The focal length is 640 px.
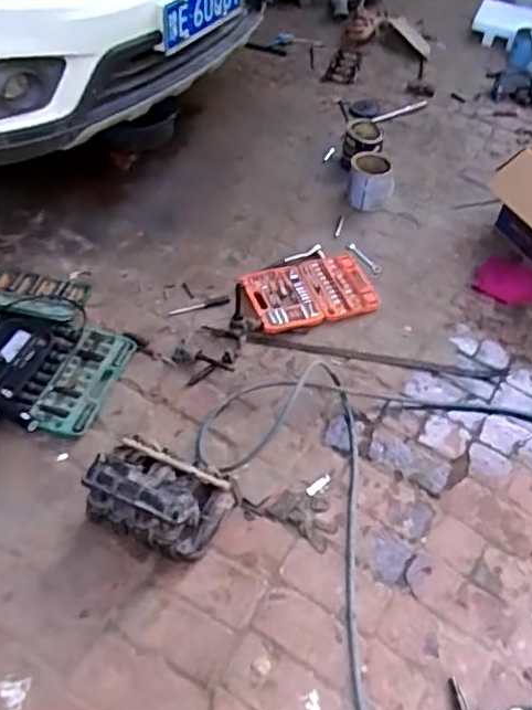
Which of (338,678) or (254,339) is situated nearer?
(338,678)

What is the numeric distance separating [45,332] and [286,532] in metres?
0.834

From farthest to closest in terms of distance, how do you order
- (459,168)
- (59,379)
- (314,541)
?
(459,168)
(59,379)
(314,541)

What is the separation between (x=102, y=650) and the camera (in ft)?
4.540

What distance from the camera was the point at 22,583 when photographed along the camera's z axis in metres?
1.463

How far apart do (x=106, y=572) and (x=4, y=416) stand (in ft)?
1.519

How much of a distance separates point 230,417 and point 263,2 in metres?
1.505

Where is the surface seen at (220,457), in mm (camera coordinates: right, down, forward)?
(-111, 252, 1639)

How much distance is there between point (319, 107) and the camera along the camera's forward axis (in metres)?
2.581

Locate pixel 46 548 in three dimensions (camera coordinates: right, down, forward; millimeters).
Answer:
(-482, 423, 1508)

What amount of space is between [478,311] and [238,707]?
1.246m

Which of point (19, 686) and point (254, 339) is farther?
point (254, 339)

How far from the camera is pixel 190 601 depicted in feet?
4.726

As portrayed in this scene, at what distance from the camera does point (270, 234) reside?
2136 mm

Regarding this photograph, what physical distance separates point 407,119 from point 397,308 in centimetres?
108.6

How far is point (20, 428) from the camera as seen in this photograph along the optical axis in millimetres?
1623

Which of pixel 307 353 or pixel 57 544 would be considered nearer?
pixel 57 544

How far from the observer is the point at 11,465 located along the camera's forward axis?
1.599 m

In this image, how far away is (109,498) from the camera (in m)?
1.396

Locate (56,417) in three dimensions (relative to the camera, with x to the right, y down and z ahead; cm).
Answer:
(-51.7, 15.2, 165.7)

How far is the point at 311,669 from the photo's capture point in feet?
4.426

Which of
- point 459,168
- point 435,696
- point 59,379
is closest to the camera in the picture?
point 435,696

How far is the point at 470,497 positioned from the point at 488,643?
0.324 meters
